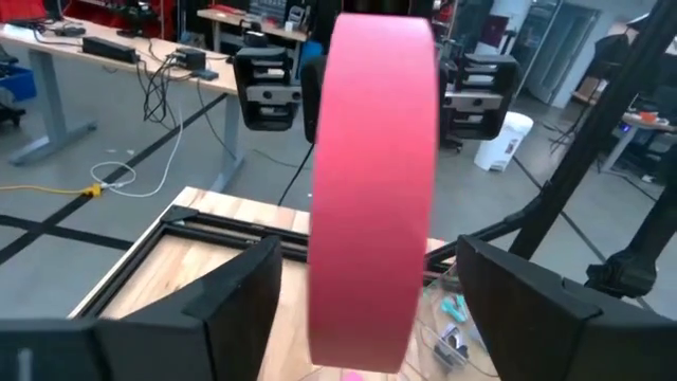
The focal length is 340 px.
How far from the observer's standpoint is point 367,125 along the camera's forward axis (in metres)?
0.069

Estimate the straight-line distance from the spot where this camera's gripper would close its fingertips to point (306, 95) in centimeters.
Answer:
14.1

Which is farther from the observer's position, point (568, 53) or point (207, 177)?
point (568, 53)

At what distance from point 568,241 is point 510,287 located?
3.342 metres

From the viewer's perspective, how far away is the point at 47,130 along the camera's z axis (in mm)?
2348

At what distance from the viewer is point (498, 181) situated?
11.699 feet

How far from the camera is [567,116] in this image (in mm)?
5552

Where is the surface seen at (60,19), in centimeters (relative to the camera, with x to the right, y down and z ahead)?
(-177.9, -110.3, 215.1)

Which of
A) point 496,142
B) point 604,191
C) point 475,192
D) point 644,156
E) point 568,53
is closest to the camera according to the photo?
point 475,192

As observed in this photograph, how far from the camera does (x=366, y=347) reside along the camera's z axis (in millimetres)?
79

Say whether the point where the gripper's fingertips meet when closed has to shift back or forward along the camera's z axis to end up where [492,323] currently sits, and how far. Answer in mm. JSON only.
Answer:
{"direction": "back", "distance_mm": 23}

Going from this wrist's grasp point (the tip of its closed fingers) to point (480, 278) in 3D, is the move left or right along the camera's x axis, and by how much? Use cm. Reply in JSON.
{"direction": "right", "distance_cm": 2.7}

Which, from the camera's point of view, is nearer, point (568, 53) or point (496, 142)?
point (496, 142)

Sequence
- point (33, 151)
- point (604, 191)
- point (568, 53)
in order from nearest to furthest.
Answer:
point (33, 151) → point (604, 191) → point (568, 53)

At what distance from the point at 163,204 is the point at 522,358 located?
91.13 inches

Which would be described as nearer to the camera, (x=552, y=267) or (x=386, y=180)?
(x=386, y=180)

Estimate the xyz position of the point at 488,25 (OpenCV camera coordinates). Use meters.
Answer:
(1.566, -1.789, 3.626)

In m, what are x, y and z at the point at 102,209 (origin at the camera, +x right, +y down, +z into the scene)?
(-1.374, 0.088, 1.949)

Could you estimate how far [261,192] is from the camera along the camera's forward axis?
8.062 ft

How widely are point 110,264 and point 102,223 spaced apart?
33.4 centimetres

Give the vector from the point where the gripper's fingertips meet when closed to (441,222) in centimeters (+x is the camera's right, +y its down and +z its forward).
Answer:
(75.9, 20.4, 252.0)

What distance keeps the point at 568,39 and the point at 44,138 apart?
22.153ft

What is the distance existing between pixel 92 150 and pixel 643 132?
20.979ft

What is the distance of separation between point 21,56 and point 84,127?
53.94 inches

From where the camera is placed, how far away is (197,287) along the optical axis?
2.77 inches

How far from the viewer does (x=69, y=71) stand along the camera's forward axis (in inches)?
137.22

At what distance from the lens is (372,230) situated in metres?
0.068
